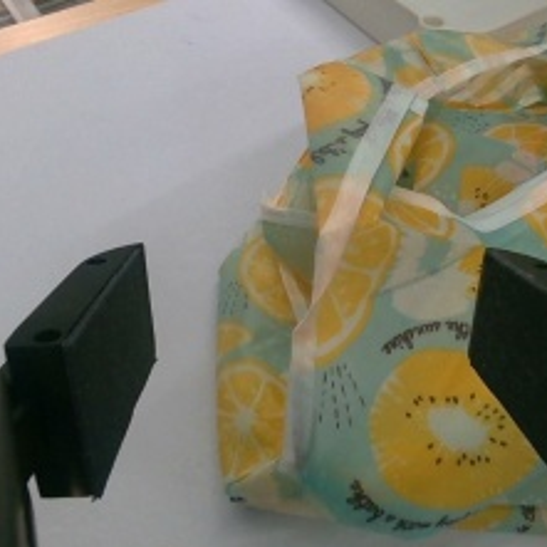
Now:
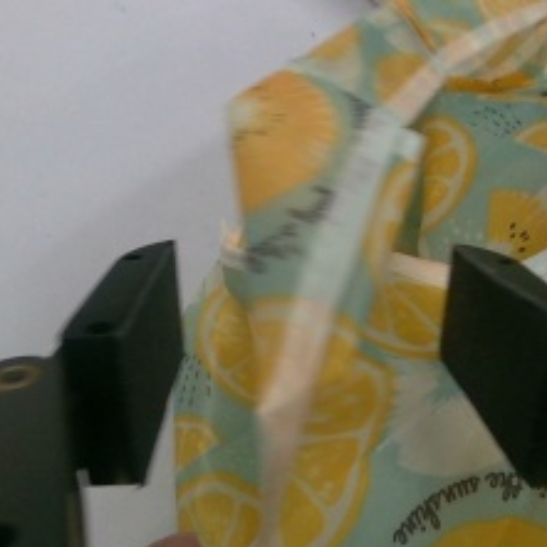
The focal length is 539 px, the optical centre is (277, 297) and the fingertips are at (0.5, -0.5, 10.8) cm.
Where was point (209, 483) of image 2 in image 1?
[243, 365]
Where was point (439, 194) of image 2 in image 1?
[427, 169]
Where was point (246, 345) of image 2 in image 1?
[275, 279]
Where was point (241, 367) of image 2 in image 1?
[271, 293]
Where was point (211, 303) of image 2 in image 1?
[250, 247]
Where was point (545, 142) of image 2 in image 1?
[504, 135]
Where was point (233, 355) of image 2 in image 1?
[266, 285]
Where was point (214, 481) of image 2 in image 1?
[247, 364]
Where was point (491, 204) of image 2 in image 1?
[463, 176]
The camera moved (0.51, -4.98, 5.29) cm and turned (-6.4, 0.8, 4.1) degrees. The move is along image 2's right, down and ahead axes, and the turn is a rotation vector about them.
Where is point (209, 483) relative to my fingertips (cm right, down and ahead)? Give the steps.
Same point in image 1: (243, 365)
Lens distortion: small
Corrected for the turn = (243, 365) rotated by (6.4, -0.8, -4.1) degrees = (239, 307)
Parallax in y = 307 − 483 = -176 px
Pixels from centre = 307 − 297 = 10 px
Depth = (focal length × move down − pixels from centre × move ahead) ÷ parallax = (539 × (-4.98) − 10 × 5.29) ÷ (-176) = (-2684.22 − 52.9) ÷ (-176) = -2737.12 ÷ (-176) = 15.6 cm
Right of the camera = (x − centre x) × depth ÷ focal length = (209 − 277) × 15.6 ÷ 539 = -2.0 cm
Down from the camera = (y − centre y) × depth ÷ focal length = (483 − 297) × 15.6 ÷ 539 = 5.4 cm
From the fingertips = (right, down, depth) − fingertips = (-2.0, 5.4, 15.6) − (0.5, -0.5, 10.8) = (-2.5, 5.9, 4.8) cm
Between the fingers? no
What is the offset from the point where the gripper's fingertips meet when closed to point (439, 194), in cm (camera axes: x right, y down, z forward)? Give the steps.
Same point in image 1: (427, 169)
Lens distortion: small
Corrected for the turn = (427, 169) rotated by (6.4, -0.8, -4.1) degrees = (412, 93)
Parallax in y = 93 − 194 = -101 px
Pixels from centre = 93 − 297 = -204 px
Depth = (focal length × move down − pixels from centre × move ahead) ÷ parallax = (539 × (-4.98) − (-204) × 5.29) ÷ (-101) = (-2684.22 − (-1079.16)) ÷ (-101) = -1605.06 ÷ (-101) = 15.9 cm
Right of the camera = (x − centre x) × depth ÷ focal length = (439 − 277) × 15.9 ÷ 539 = 4.8 cm
Down from the camera = (y − centre y) × depth ÷ focal length = (194 − 297) × 15.9 ÷ 539 = -3.0 cm
From the fingertips = (right, down, depth) − fingertips = (4.8, -3.0, 15.9) − (0.5, -0.5, 10.8) = (4.3, -2.5, 5.1) cm
Between the fingers? no
